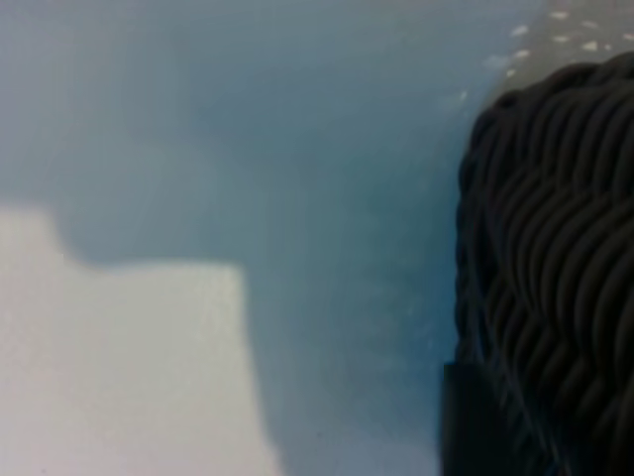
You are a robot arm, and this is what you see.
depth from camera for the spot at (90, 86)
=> Approximately 10.4 cm.
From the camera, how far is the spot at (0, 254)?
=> It's 11.1 cm away.
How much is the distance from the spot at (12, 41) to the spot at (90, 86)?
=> Approximately 1.6 cm.
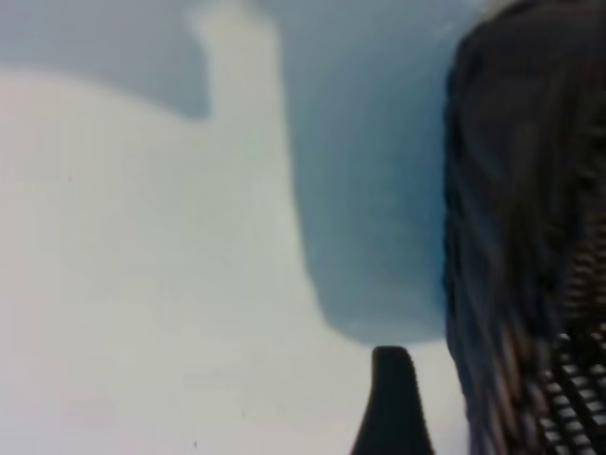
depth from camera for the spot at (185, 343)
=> Approximately 17.2 cm.
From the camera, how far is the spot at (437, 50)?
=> It's 15.5 cm away.
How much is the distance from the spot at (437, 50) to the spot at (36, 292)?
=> Approximately 14.4 cm.
